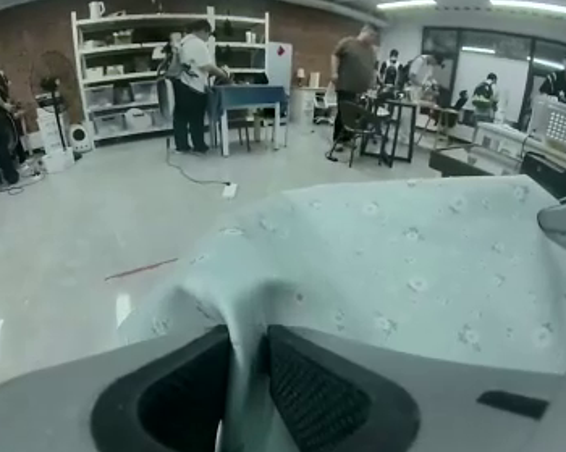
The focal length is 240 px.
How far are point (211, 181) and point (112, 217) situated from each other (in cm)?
88.2

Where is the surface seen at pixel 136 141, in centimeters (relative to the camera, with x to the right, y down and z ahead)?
(-224.7, -131.5, 323.1)

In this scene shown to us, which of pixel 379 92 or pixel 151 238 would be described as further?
pixel 379 92

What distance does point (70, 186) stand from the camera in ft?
5.960

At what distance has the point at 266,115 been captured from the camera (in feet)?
9.892

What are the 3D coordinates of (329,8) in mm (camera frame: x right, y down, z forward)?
(1138, -4601, 4133)

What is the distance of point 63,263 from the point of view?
103.7 centimetres

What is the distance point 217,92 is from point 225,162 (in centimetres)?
74.8

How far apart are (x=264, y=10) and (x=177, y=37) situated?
194.5 cm

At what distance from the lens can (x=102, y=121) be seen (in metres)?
2.786

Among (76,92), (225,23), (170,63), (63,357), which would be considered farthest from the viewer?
(225,23)

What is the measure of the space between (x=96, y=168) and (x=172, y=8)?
10.143ft

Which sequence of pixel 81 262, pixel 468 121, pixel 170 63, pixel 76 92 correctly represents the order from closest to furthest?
pixel 81 262, pixel 170 63, pixel 76 92, pixel 468 121

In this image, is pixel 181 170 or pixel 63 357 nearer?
pixel 63 357

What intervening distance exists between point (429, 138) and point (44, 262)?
18.766 feet

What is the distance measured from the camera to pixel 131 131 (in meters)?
3.077

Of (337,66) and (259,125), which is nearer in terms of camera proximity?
(337,66)

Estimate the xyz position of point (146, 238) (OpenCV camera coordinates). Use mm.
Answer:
(-810, 81, 1319)

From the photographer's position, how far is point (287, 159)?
2.736 metres

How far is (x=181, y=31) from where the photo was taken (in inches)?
120.24

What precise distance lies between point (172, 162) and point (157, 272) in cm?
174.4

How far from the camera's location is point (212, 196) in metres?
1.827

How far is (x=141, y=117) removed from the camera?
3.060 meters
